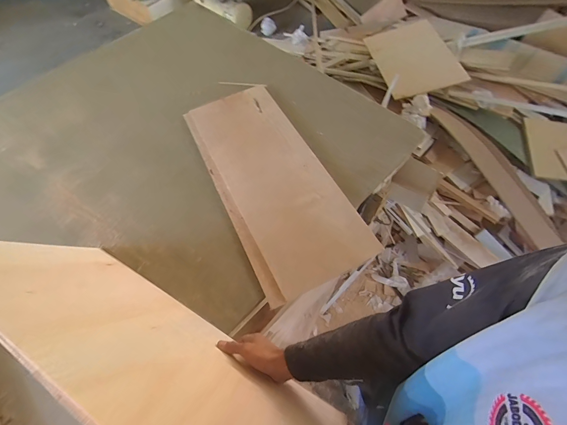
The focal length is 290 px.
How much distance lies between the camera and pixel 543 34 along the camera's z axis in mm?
1227

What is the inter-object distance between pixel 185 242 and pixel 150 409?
44.8cm

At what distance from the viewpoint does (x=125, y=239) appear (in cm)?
76.2

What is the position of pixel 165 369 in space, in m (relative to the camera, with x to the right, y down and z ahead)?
(-0.174, 0.232, 0.433)

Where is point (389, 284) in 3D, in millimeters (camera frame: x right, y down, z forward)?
(504, 343, 1397)

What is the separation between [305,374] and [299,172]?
1.635 ft

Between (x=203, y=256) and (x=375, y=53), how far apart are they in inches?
66.80

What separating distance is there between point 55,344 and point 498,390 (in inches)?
19.16

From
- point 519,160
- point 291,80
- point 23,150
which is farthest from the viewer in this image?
point 519,160

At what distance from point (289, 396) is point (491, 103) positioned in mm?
1456

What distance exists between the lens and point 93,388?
0.34 metres

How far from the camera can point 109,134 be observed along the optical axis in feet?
3.18

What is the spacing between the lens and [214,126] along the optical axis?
0.93 m

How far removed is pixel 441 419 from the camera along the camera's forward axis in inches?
13.00

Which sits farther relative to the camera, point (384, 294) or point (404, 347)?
point (384, 294)

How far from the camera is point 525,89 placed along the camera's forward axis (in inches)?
51.10

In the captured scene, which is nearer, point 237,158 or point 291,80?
point 237,158

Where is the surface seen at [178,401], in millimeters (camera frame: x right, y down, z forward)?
(-137, 247, 383)

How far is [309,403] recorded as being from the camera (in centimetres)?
52.5

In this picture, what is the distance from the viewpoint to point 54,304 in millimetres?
447

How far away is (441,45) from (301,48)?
2.637 feet

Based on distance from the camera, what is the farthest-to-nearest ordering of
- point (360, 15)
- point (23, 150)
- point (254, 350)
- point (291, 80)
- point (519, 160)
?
point (360, 15) → point (519, 160) → point (291, 80) → point (23, 150) → point (254, 350)
